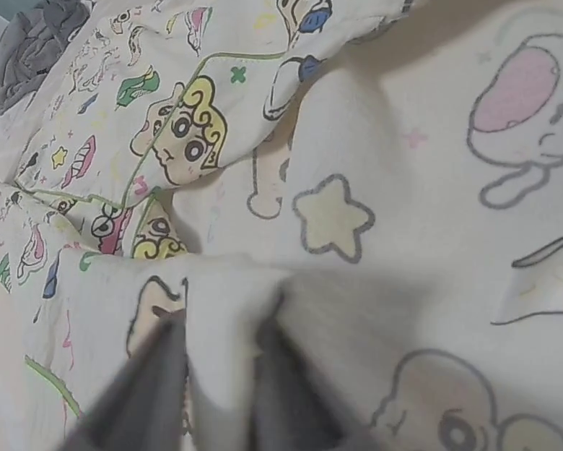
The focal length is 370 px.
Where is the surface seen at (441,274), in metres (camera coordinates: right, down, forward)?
(0.037, 0.012, 0.088)

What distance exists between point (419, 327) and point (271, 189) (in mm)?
76

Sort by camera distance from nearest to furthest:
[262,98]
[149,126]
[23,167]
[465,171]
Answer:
[465,171] → [262,98] → [149,126] → [23,167]

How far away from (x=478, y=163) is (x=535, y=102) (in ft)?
0.069

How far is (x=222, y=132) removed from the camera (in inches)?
6.02

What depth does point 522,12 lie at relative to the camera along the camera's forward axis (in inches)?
3.51

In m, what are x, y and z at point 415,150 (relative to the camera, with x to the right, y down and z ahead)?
(0.039, -0.020, 0.106)

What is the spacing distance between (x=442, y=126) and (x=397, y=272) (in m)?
0.043

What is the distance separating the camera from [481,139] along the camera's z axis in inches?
3.67

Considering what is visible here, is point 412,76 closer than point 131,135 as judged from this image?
Yes

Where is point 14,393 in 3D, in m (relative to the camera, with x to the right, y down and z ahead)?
(-0.166, 0.123, 0.208)

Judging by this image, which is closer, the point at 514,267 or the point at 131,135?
the point at 514,267

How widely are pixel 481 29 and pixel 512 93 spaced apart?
2.6 centimetres

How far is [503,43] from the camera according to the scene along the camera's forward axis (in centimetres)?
9.3

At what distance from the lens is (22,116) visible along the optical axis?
0.660 meters

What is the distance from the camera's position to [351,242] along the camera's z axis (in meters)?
0.101

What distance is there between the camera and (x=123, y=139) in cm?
22.7

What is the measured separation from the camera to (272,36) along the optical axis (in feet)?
0.510

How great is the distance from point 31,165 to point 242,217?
353 mm

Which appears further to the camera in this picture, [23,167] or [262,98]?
[23,167]

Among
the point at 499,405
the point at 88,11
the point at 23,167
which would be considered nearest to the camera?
the point at 499,405

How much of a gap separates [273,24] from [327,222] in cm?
10.5

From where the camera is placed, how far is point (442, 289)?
86 mm
